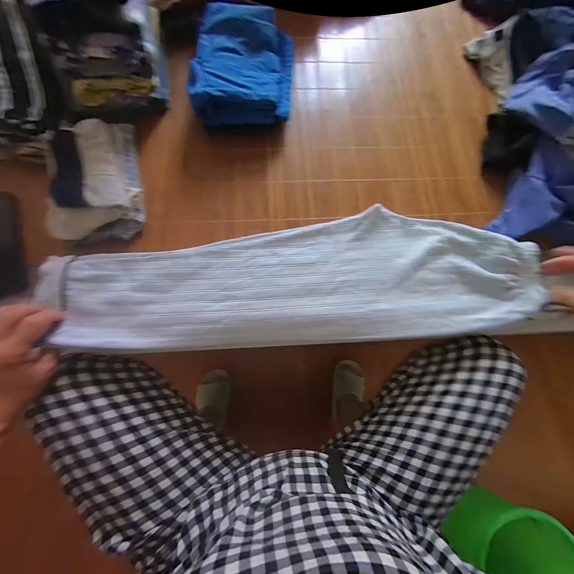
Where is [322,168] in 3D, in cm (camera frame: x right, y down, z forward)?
(6.3, -20.9, 42.7)

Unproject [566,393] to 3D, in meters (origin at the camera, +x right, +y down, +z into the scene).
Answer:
(0.813, 0.311, 0.701)

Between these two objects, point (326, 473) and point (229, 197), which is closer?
point (326, 473)

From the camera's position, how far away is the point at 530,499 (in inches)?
32.80

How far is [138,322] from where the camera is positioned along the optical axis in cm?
33.8

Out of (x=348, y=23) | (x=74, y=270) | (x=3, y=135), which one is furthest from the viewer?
(x=348, y=23)

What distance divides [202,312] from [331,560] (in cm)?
29.1

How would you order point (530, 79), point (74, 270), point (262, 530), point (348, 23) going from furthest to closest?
point (348, 23) > point (530, 79) > point (74, 270) > point (262, 530)

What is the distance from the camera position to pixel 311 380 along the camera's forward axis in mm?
744

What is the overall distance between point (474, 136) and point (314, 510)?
65.5 centimetres

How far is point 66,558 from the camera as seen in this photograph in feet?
2.195

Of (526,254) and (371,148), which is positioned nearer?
(526,254)

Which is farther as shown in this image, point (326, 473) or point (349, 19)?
point (349, 19)

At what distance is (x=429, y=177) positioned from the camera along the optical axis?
17.21 inches

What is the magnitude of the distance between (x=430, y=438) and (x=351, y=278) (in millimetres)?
265

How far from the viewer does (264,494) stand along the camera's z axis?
0.986 feet

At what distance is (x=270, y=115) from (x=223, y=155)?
10.4 cm

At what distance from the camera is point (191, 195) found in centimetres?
40.4

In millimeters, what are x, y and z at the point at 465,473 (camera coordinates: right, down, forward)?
(256, 268, 346)

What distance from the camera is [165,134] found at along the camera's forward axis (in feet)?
1.421

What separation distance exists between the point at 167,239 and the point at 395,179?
1.330 feet

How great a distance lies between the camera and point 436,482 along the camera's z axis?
34.5 centimetres

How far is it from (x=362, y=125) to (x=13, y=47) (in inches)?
23.27
